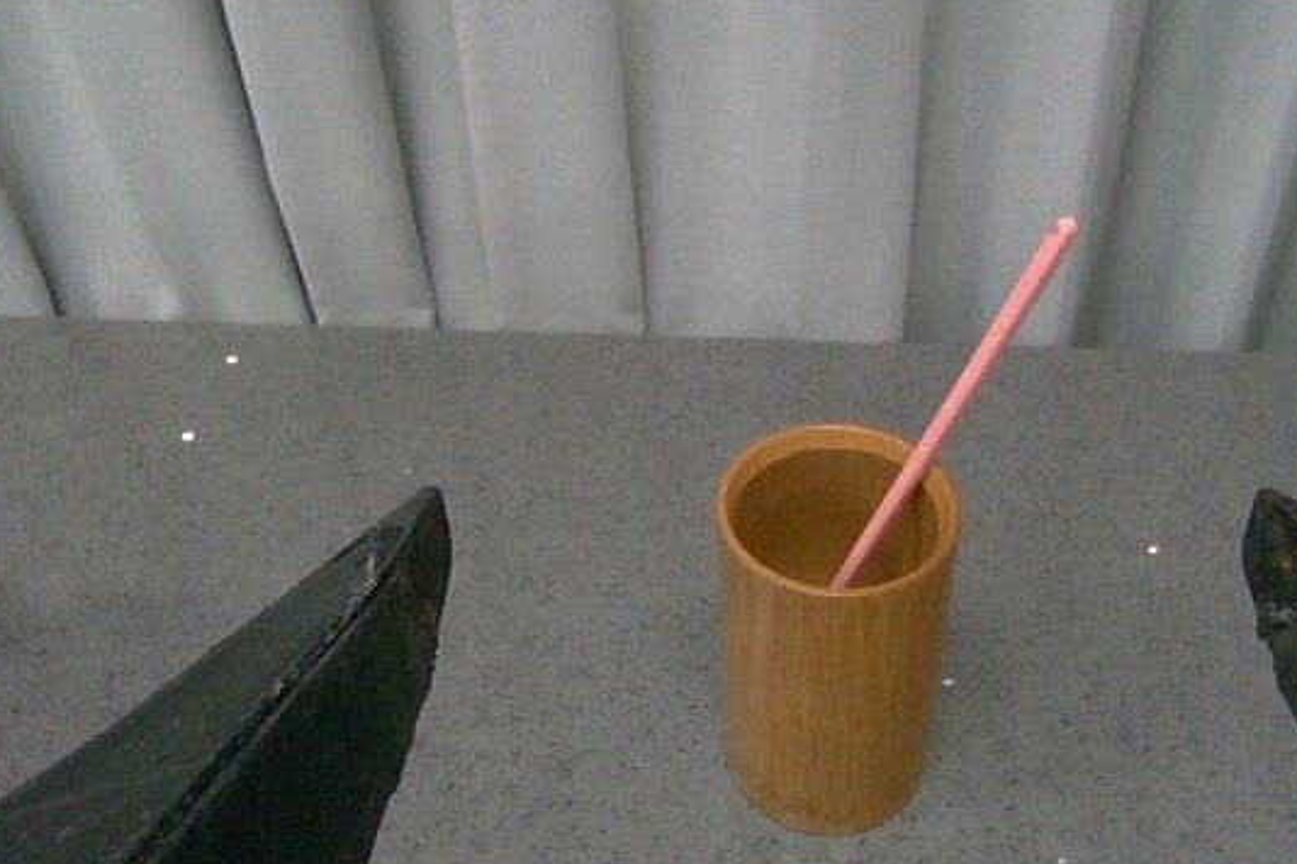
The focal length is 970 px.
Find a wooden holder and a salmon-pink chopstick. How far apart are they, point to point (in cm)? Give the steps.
Wooden holder: at (831, 672), depth ≈ 30.0 cm
Salmon-pink chopstick: at (1057, 242), depth ≈ 30.8 cm
Difference in the image plane ≈ 15.3 cm
Depth difference = 30.8 − 30.0 = 0.8 cm
Straight-line distance = √(difference in the image plane² + depth difference²) = √(15.3² + 0.8²) = 15.3 cm
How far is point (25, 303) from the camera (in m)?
0.660
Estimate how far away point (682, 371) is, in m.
0.595
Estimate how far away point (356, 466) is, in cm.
52.2
